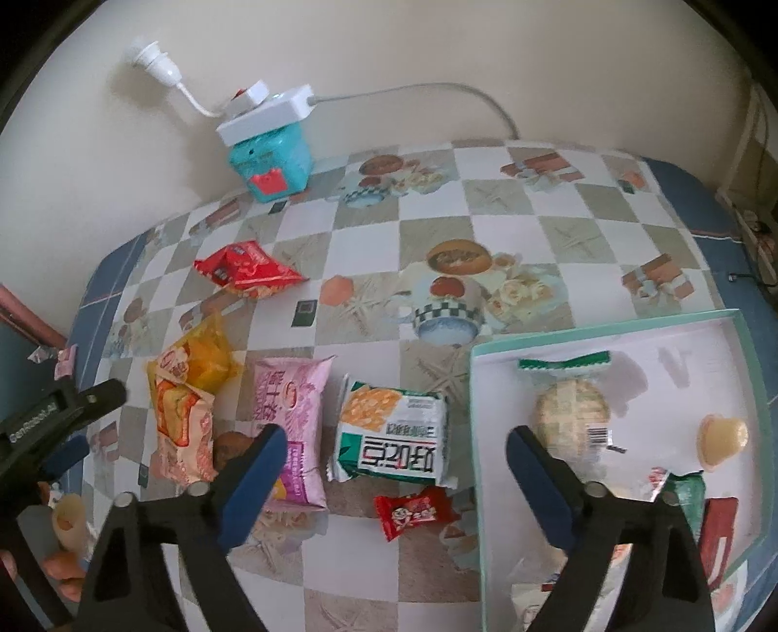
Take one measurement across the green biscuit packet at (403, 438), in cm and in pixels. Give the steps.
Real span ≈ 6.3 cm
Edges: (337, 427), (448, 447)
Span in the image = √((448 − 337)² + (447 − 427)²) = 113 px
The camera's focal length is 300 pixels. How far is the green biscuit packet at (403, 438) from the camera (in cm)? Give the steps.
Depth = focal length × real span / span in the image = 300 × 6.3 / 113 = 16.7 cm
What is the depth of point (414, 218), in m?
0.26
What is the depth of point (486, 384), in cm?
18.3
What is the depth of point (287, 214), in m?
0.30
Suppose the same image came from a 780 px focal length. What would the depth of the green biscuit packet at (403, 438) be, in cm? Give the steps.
Depth = focal length × real span / span in the image = 780 × 6.3 / 113 = 43.5 cm
